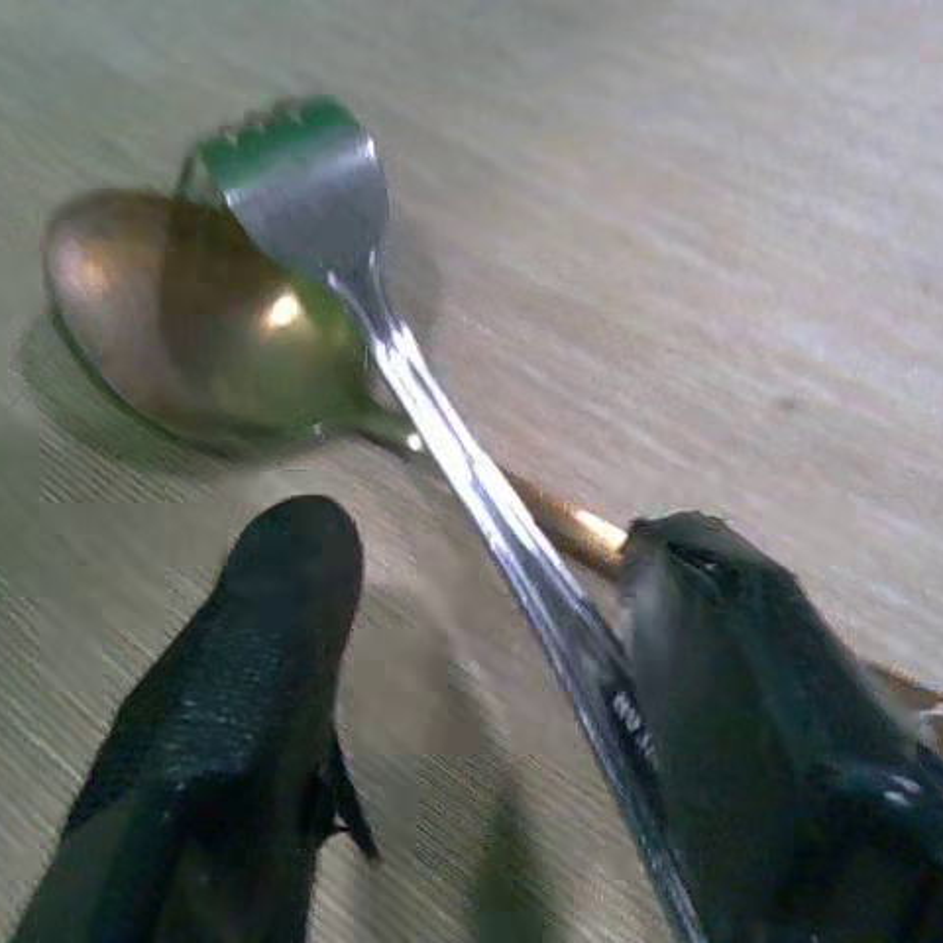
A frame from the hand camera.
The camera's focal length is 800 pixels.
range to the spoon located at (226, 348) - 5.3 inches
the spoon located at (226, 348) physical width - 1.3 inches
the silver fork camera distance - 5.7 inches
